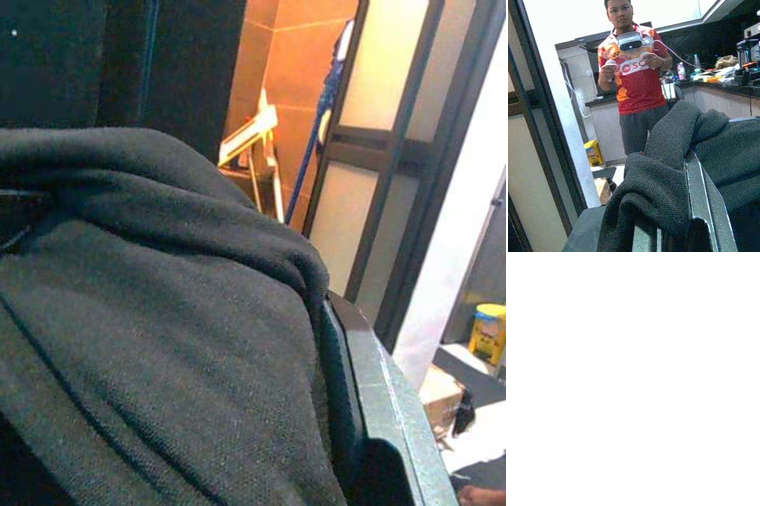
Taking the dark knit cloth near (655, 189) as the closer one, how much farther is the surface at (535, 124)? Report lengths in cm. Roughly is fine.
83

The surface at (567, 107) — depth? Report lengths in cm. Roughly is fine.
116

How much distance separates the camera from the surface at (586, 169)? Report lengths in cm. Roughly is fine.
125

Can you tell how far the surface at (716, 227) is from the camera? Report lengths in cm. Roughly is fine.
6

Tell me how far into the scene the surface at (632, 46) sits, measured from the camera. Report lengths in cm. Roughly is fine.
127

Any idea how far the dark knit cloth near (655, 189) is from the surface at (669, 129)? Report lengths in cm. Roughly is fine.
4

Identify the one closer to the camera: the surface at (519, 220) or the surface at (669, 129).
surface at (669, 129)

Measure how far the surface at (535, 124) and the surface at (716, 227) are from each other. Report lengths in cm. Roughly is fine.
94

